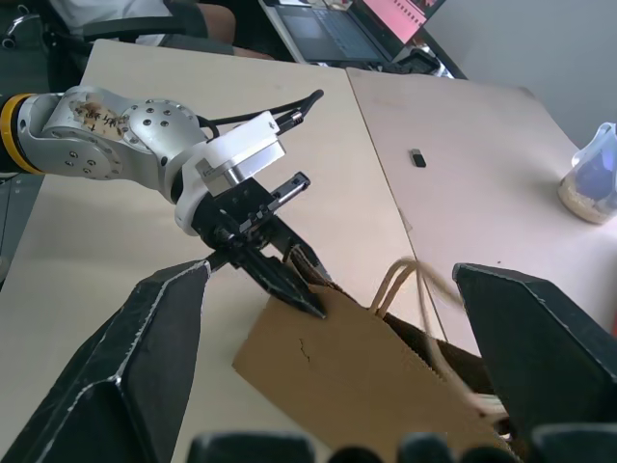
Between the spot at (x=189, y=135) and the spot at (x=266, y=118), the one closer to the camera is the spot at (x=266, y=118).
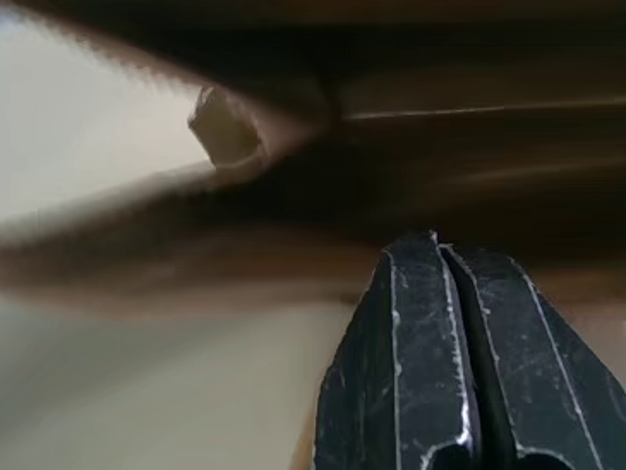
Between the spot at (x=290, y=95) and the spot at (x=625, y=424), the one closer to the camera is the spot at (x=625, y=424).
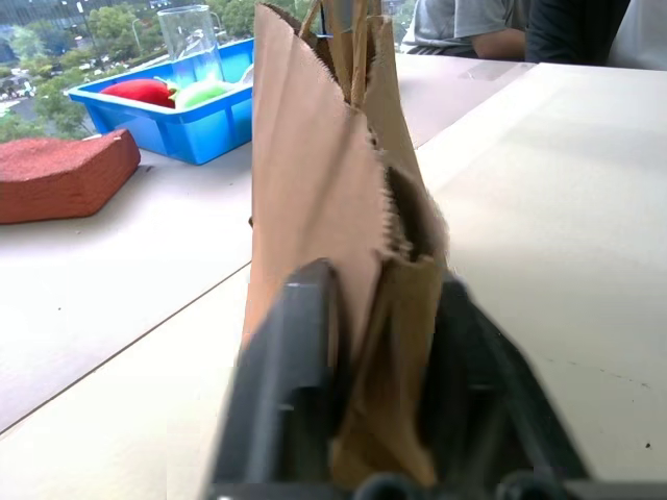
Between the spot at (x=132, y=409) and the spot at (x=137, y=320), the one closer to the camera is the spot at (x=132, y=409).
